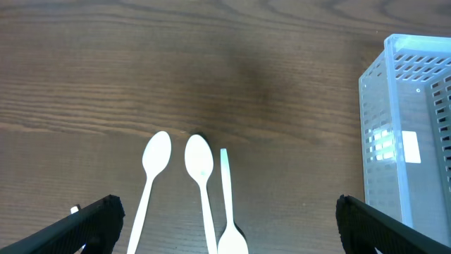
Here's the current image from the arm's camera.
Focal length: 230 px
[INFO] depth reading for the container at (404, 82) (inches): 13.6
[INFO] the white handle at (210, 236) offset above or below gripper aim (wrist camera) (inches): 7.2 down
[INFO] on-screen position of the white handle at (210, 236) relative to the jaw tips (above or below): below
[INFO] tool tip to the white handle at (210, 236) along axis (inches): 5.2
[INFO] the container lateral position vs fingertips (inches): 10.7 right
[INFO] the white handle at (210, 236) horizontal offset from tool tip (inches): 0.8 left
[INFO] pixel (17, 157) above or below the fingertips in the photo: above
